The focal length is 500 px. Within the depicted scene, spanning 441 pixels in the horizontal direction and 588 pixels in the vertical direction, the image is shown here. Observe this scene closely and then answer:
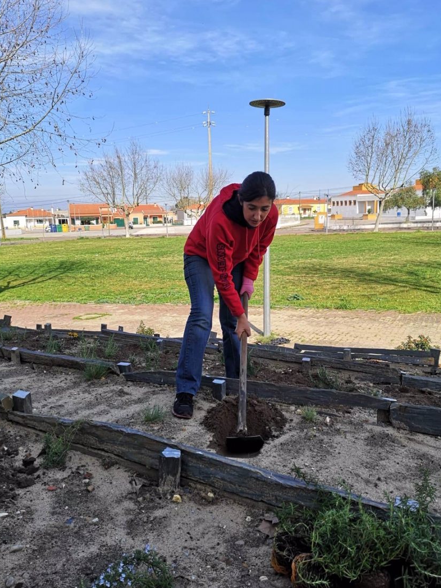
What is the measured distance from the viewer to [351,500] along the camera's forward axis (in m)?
2.11

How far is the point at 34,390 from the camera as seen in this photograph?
4.06 m

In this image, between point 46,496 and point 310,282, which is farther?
point 310,282

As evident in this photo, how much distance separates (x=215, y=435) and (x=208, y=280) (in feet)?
3.43

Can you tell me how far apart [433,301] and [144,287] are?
25.0 ft

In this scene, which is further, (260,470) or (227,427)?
(227,427)

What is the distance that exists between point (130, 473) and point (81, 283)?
13393mm

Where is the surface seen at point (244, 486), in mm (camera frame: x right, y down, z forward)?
(113, 915, 2370)

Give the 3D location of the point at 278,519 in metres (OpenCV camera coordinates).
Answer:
(0.26, 1.01, 2.23)

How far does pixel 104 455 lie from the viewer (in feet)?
9.29

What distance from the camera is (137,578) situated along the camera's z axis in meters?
1.88

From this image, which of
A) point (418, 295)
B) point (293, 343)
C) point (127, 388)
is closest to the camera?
point (127, 388)

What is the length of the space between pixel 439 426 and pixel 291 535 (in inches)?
60.9

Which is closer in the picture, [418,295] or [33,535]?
[33,535]

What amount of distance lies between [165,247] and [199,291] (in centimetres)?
2873

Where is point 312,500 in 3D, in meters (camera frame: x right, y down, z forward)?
(0.40, 0.90, 2.16)

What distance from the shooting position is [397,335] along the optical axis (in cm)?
761

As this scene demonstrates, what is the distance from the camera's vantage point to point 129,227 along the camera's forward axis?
244 ft

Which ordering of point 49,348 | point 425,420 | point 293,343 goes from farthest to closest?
point 293,343, point 49,348, point 425,420

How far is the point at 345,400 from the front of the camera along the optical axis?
11.4 feet

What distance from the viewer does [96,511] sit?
2.41 metres

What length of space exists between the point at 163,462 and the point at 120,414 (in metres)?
1.05

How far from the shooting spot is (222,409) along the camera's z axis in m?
3.36
